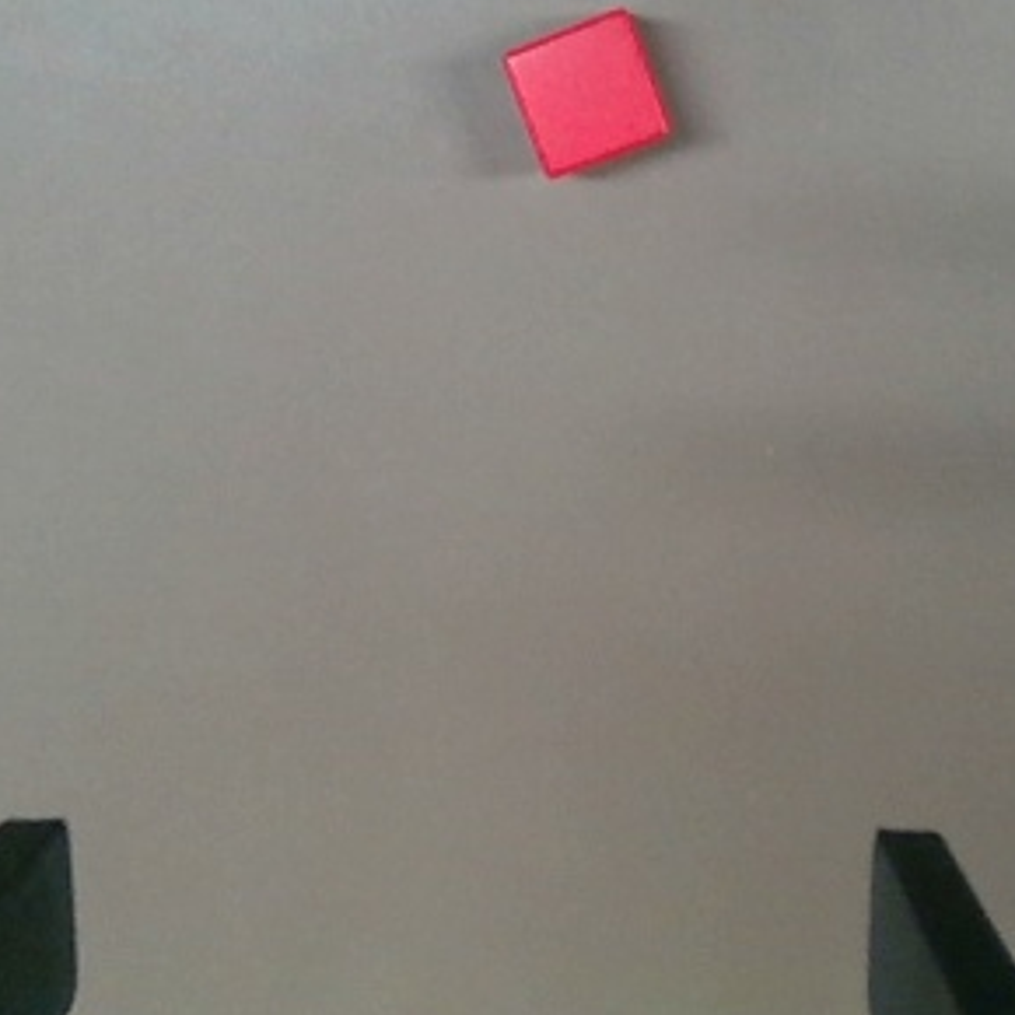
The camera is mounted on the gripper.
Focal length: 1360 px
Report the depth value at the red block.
That's 49.8 cm.
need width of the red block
Around 4.7 cm across.
